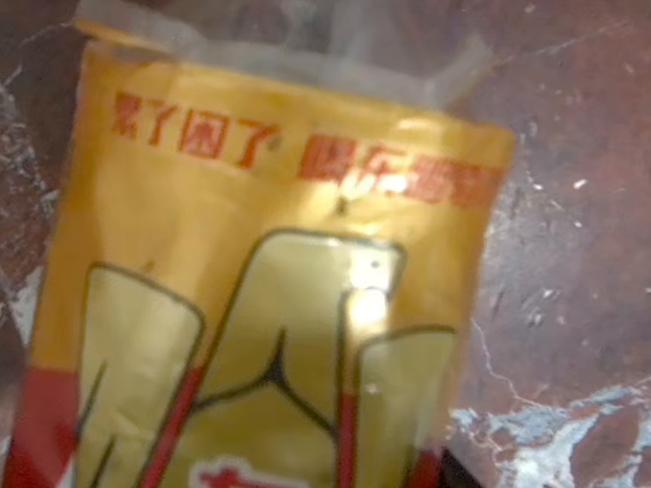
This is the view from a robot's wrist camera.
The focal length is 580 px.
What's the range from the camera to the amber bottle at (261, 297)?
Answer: Looks like 64 mm.
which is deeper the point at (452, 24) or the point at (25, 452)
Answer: That would be the point at (452, 24).
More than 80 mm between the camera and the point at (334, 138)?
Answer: No.
